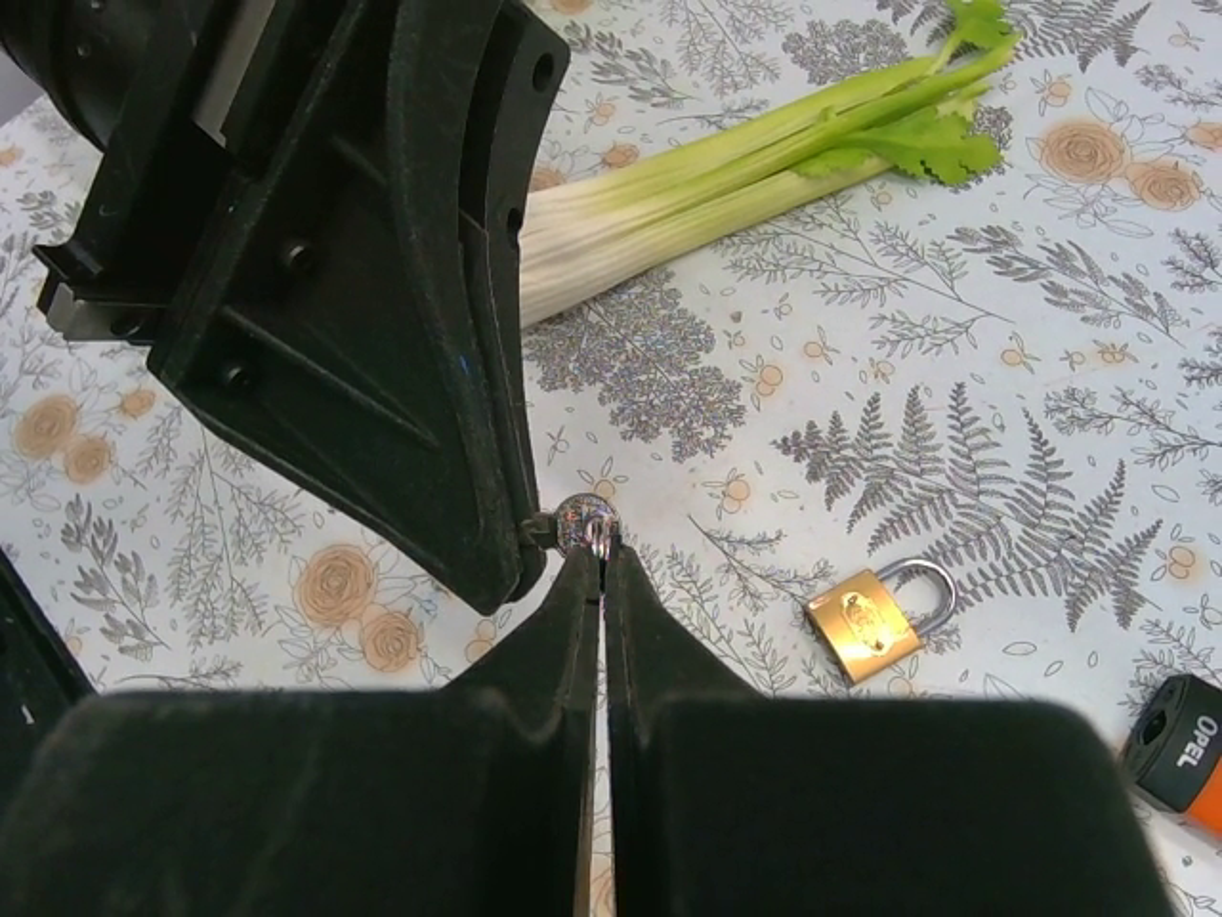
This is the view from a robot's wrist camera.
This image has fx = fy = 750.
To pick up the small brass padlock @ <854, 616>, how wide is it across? ~35 millimetres
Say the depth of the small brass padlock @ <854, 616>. ~297 millimetres
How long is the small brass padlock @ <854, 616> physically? ~57 millimetres
